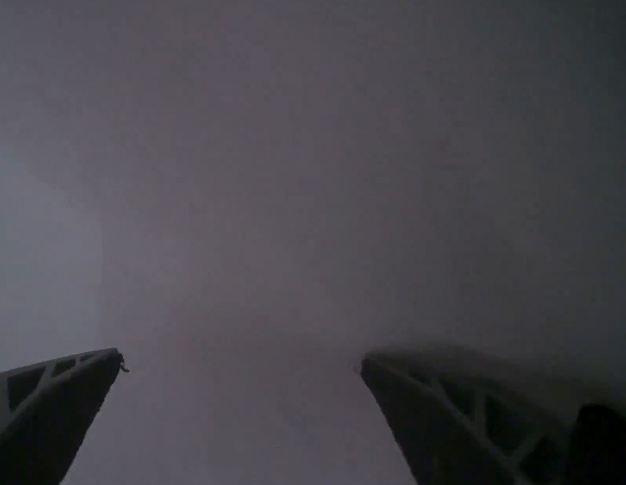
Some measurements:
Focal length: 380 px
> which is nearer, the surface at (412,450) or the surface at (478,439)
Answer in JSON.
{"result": "surface at (478,439)"}
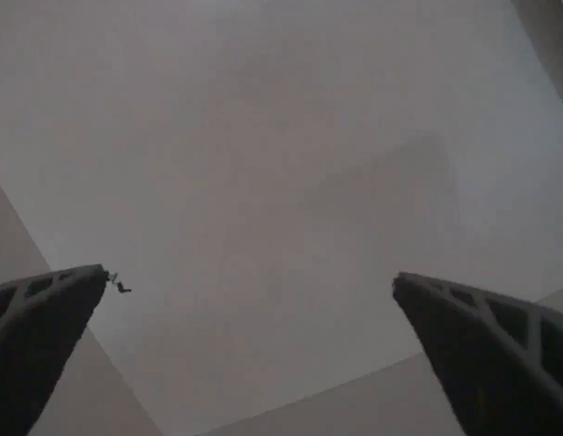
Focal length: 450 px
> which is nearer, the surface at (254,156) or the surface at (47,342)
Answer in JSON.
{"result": "surface at (47,342)"}
